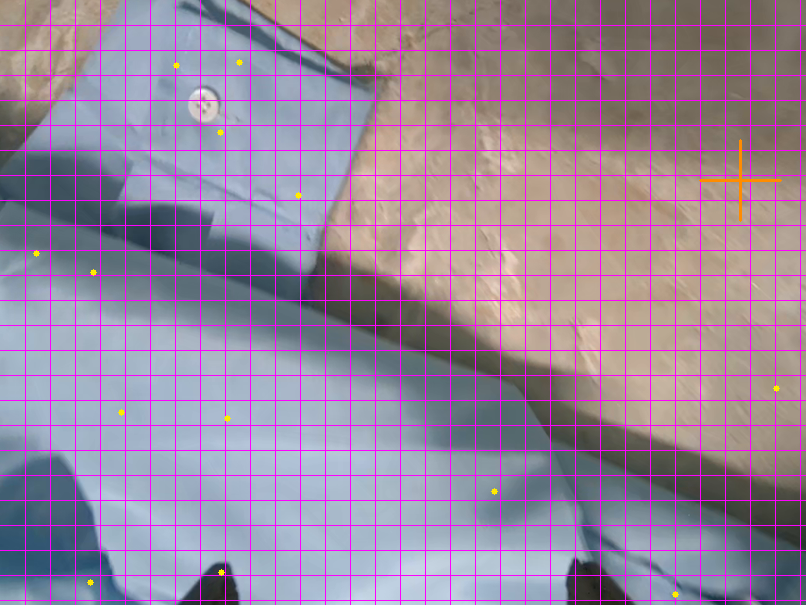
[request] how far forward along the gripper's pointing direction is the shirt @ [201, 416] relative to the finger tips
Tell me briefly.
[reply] The shirt @ [201, 416] is 3 inches ahead.
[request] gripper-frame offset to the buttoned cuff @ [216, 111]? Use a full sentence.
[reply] The fingertips need to go 3 inches left, 2 inches up and 6 inches forward.
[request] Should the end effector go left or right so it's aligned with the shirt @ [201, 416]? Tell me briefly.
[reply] The shirt @ [201, 416]? left.
